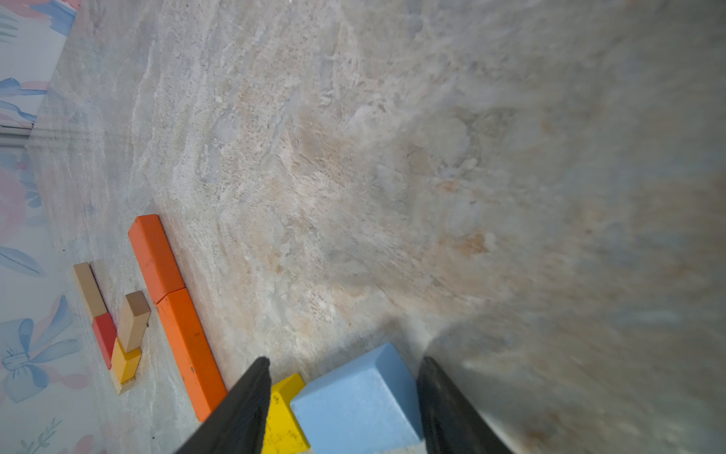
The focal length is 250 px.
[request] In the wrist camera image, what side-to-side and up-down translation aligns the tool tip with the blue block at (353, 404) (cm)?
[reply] right by 0.2 centimetres, down by 1.2 centimetres
